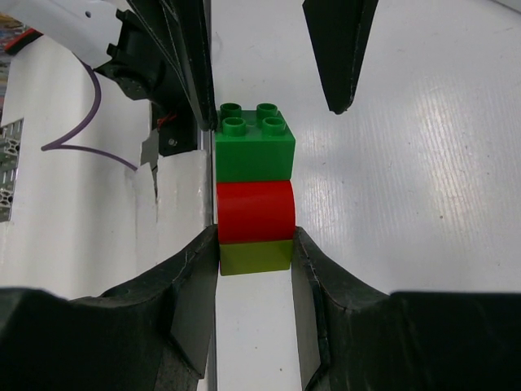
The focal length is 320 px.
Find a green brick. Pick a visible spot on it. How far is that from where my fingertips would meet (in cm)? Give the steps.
Where the fingertips would meet: pixel (255, 233), depth ≈ 14.9 cm
Green brick: pixel (254, 138), depth ≈ 12.3 cm
Ahead = object depth − fingertip depth = 12.3 − 14.9 = -2.6 cm
Right of the fingertips ≈ 0.0 cm
Down from the fingertips ≈ -3.9 cm
Total distance = √(ahead² + right² + down²) = √((-2.6)² + 0.0² + (-3.9)²) = 4.7 cm
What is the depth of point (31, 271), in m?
0.609
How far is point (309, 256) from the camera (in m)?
0.104
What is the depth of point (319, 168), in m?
0.395
